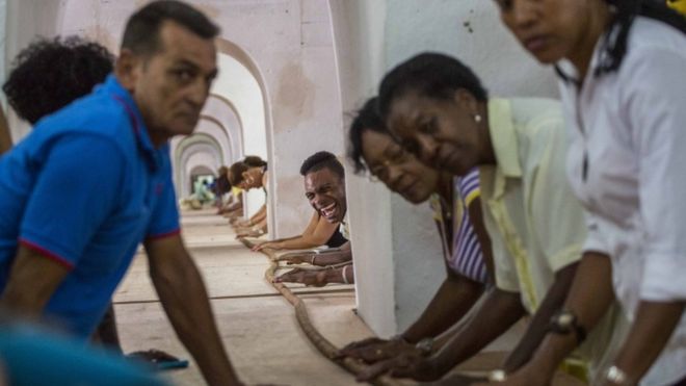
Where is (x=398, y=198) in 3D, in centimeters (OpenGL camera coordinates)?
(22, -2, -375)

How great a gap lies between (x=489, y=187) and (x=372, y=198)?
1669mm

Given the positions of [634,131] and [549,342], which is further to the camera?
[549,342]

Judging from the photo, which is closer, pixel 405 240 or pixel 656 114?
pixel 656 114

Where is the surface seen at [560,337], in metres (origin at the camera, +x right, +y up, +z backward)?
(0.49, -0.33, -2.18)

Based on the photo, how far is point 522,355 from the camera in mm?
2402

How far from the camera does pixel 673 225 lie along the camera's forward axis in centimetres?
171

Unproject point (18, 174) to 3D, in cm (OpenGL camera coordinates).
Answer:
(-71, 4, -210)

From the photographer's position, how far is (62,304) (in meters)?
2.23

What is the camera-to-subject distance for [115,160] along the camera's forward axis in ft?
6.77

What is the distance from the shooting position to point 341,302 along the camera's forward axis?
5.46 m

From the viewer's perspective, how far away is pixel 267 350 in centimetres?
409

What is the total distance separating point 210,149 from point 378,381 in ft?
112

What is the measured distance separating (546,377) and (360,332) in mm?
2292

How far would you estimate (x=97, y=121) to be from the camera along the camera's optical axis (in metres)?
2.06

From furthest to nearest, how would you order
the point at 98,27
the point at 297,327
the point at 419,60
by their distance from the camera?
the point at 98,27
the point at 297,327
the point at 419,60

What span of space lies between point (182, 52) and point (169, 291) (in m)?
0.72

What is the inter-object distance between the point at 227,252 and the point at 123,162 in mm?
7897

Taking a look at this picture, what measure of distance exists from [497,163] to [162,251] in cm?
93

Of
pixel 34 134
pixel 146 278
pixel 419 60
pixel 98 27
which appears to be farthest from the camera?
pixel 98 27

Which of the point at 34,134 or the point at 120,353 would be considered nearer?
the point at 34,134

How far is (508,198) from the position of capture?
255 centimetres

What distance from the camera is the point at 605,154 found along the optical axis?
187 cm
